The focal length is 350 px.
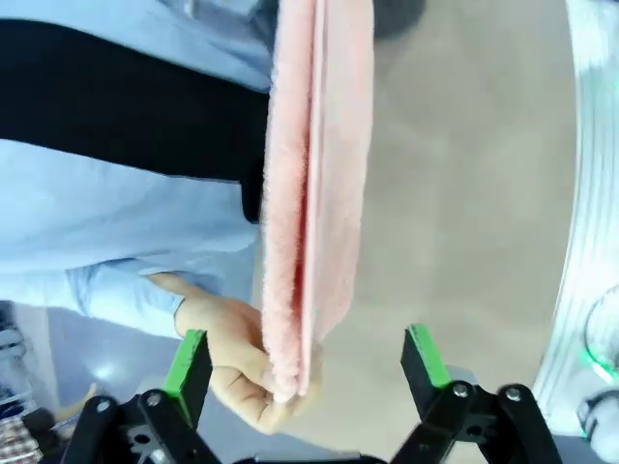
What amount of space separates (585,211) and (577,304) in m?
0.206

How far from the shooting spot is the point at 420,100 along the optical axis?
57.1 cm

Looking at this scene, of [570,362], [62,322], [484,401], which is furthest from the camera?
[62,322]

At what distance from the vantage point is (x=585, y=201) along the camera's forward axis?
588 millimetres

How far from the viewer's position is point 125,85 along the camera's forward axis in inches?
15.20

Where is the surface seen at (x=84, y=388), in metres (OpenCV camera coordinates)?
(-1.967, 1.325, 2.444)

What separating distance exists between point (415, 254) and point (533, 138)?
0.301 metres

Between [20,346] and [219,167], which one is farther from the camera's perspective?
[20,346]

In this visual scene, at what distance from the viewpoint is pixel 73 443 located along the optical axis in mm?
67

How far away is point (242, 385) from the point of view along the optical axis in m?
0.254

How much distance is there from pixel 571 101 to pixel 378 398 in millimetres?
678

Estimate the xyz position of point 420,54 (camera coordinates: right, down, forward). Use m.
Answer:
(0.206, -0.336, 0.560)

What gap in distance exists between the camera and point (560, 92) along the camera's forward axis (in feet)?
1.555

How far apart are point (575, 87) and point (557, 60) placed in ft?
0.198

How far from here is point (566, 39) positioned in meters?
0.451

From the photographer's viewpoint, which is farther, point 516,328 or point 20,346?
point 20,346

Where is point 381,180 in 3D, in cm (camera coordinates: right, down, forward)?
(13.1, -10.2, 61.0)

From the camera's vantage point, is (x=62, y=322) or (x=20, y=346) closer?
(x=62, y=322)

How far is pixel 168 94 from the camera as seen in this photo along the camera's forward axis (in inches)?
17.65

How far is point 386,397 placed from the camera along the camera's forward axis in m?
0.630

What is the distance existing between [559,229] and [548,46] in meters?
0.341

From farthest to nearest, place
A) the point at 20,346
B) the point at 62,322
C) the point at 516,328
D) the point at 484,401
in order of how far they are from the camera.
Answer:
the point at 20,346
the point at 62,322
the point at 516,328
the point at 484,401

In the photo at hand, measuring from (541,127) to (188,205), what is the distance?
2.036 ft
